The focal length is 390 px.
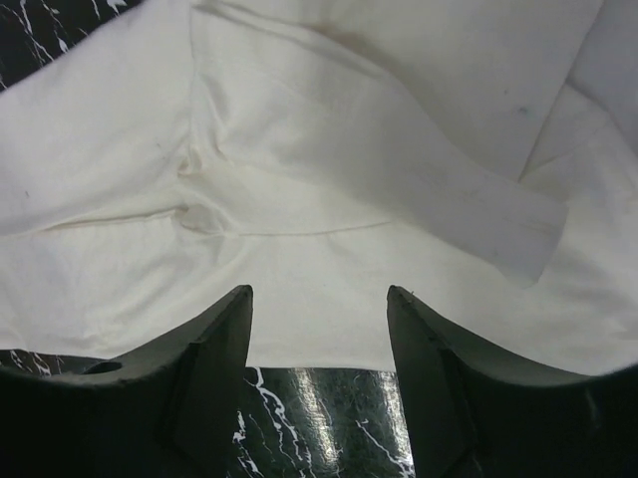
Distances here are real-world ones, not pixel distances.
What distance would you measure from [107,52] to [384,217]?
0.608ft

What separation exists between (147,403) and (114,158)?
0.246 m

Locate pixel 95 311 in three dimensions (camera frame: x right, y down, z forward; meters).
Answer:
(-0.211, 0.063, 0.358)

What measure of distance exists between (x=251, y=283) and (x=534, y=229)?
17.2cm

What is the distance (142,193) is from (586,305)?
272 mm

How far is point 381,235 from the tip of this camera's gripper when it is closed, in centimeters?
7.2

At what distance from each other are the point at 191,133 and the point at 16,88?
6.24 inches

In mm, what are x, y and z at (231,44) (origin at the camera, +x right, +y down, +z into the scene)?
(-45, -98, 190)

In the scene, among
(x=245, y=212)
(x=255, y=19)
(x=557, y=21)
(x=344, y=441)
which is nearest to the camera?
(x=557, y=21)

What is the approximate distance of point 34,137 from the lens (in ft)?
0.948

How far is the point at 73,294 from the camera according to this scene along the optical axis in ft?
1.188

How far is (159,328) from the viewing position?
1.082 ft

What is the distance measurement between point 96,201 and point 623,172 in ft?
1.055

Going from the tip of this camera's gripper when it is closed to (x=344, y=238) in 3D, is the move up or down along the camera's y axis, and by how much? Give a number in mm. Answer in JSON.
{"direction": "up", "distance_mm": 22}

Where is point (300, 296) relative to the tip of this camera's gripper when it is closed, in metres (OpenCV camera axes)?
(-0.013, 0.015, 0.102)

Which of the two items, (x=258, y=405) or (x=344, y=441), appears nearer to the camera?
(x=344, y=441)

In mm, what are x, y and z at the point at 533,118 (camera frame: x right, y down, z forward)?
(86, -51, 158)

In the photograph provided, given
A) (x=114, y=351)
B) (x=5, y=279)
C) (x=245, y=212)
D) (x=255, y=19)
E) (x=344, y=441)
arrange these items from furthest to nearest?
(x=5, y=279) > (x=114, y=351) > (x=344, y=441) > (x=245, y=212) > (x=255, y=19)

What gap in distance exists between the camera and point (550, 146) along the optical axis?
161 millimetres

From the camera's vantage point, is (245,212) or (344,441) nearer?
(245,212)

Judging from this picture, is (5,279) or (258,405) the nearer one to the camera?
(258,405)

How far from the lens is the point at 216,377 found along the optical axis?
9.9 cm

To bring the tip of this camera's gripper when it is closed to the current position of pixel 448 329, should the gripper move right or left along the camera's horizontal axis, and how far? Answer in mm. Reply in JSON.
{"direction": "right", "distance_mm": 34}

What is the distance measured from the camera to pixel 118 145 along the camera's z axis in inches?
10.08

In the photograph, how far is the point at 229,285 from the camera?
10.73 inches

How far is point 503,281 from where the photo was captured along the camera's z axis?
0.200 m

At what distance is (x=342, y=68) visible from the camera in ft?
0.587
